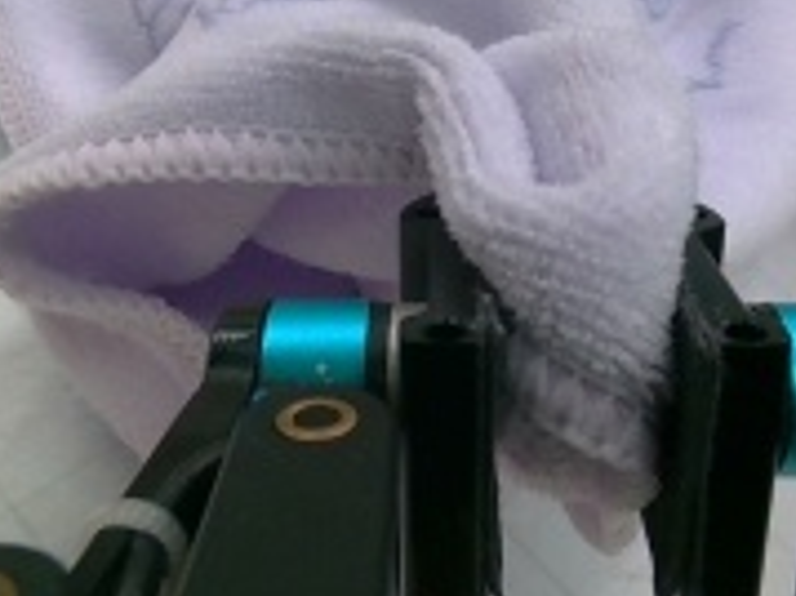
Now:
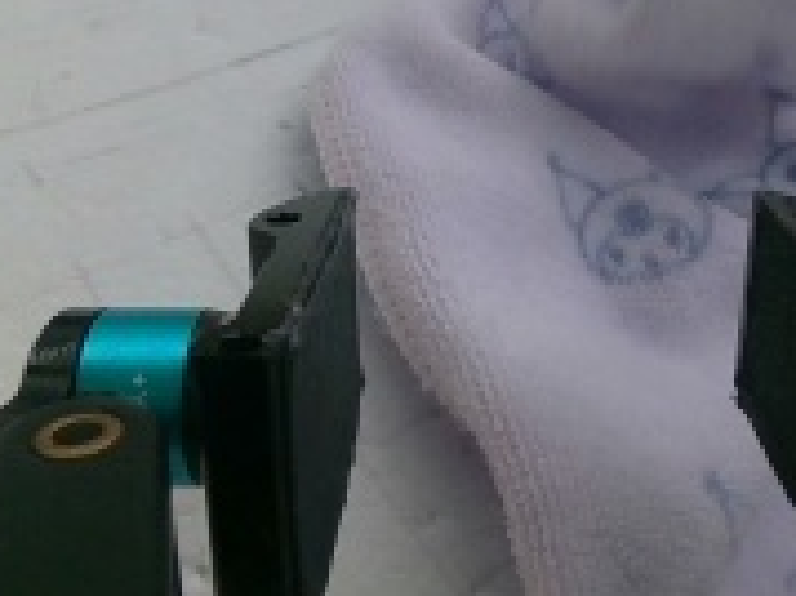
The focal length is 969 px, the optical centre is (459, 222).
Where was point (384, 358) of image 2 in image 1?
hidden
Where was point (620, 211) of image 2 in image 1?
hidden
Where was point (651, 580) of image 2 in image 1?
hidden
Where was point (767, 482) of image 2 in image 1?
hidden
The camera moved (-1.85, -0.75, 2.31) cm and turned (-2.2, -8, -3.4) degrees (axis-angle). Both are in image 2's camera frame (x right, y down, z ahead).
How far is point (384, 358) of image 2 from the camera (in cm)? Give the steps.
Match in image 1: hidden, so can't triangulate
Depth: about 14.4 cm
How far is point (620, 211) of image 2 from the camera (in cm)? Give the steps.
Match in image 1: hidden, so can't triangulate
Depth: about 16.5 cm
